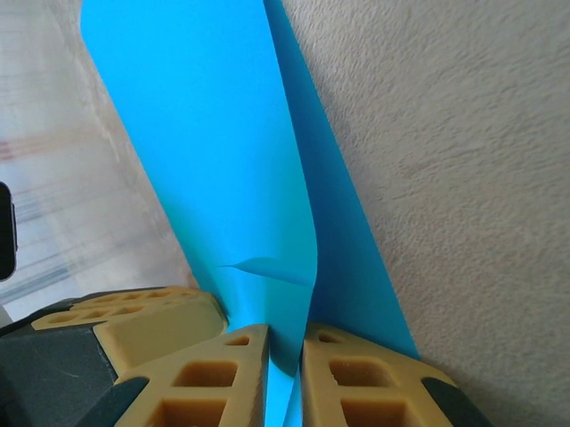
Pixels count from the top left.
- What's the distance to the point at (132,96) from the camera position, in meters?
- 0.123 m.
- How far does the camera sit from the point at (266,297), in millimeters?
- 97 mm.
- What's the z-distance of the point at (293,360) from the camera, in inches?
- 3.4 in.
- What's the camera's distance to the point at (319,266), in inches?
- 3.2 in.
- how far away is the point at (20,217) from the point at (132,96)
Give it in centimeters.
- 59.0 cm.
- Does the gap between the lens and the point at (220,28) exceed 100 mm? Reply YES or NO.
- NO.
